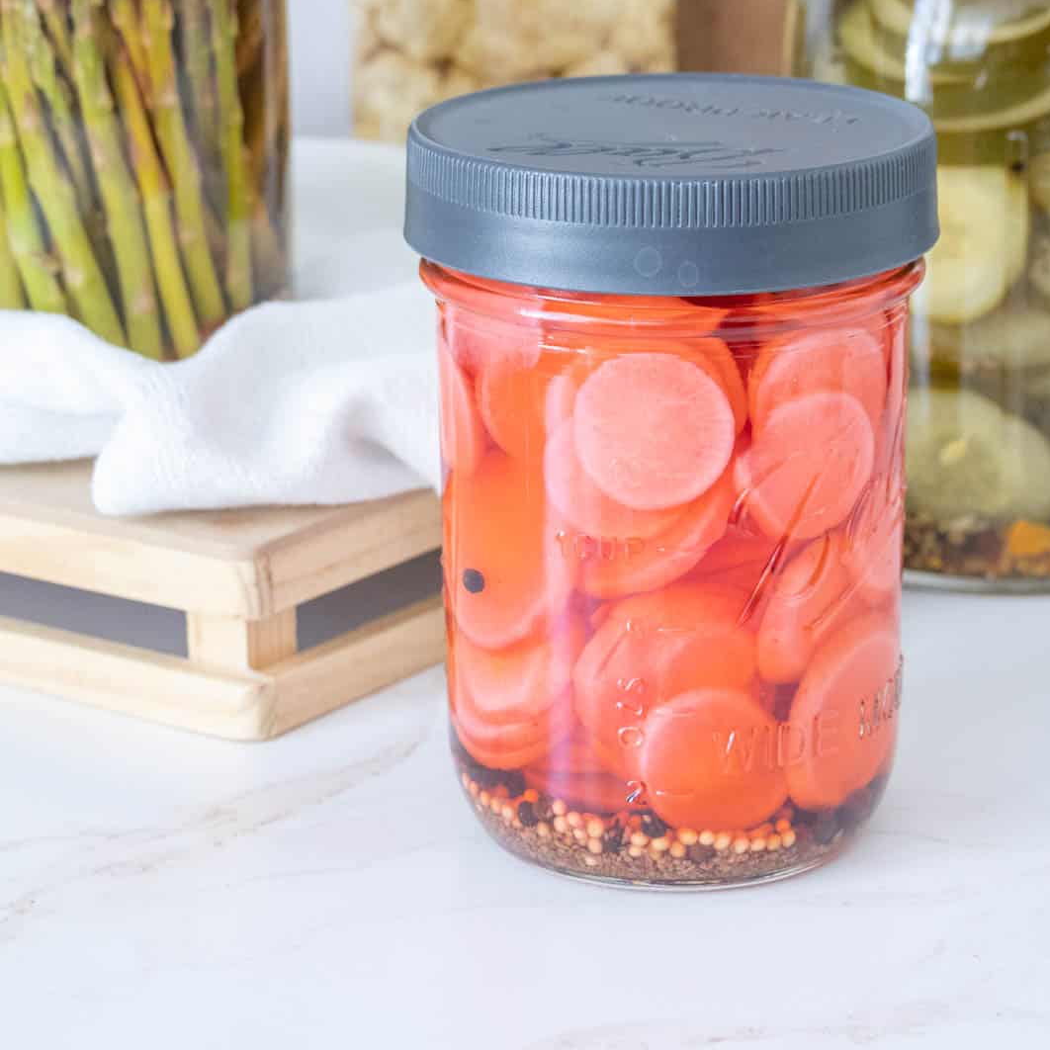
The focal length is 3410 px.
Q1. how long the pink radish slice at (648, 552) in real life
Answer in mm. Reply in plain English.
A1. In the real world, the longest dimension of the pink radish slice at (648, 552) is about 32 millimeters.

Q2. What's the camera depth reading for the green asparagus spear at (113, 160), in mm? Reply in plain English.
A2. Looking through the camera, the green asparagus spear at (113, 160) is about 775 millimeters away.

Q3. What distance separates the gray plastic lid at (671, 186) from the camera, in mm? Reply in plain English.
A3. From the look of it, the gray plastic lid at (671, 186) is 601 millimeters from the camera.

